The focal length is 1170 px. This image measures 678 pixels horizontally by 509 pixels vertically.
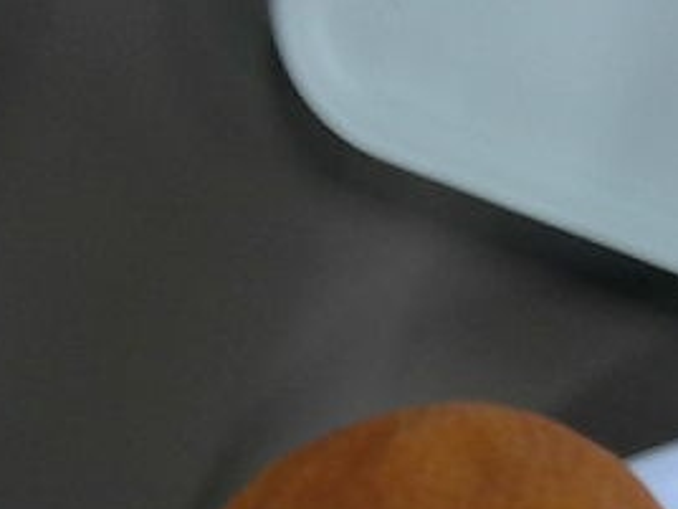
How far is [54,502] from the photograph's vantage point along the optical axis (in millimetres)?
253

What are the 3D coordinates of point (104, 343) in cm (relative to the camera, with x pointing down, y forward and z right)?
(1.9, 24.4, -4.9)

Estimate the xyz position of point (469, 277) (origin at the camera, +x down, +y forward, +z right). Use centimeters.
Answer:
(0.5, 24.6, 2.7)

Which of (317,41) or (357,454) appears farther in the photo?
(317,41)

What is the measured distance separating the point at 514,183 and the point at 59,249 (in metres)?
0.093

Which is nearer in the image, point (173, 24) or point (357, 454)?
point (357, 454)

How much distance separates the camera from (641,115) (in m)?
0.239

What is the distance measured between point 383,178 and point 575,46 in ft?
0.149

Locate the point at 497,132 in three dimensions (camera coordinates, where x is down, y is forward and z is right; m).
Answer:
(-0.024, 0.236, 0.031)

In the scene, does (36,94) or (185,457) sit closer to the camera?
(36,94)

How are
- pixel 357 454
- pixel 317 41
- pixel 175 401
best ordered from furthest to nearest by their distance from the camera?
pixel 175 401 → pixel 317 41 → pixel 357 454

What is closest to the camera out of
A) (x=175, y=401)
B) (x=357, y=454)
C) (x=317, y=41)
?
(x=357, y=454)

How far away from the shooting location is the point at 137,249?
240 mm

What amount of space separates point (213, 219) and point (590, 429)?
94 millimetres

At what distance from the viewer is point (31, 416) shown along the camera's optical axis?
0.810ft

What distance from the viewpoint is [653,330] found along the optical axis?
25.3 centimetres

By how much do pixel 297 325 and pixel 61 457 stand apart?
2.31 inches

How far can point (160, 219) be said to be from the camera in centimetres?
23.8

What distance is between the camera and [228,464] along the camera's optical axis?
0.253 m

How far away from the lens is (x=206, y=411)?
25.0cm

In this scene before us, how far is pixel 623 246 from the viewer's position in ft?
0.783

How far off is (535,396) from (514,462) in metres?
0.112

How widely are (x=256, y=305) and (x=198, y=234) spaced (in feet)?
0.063
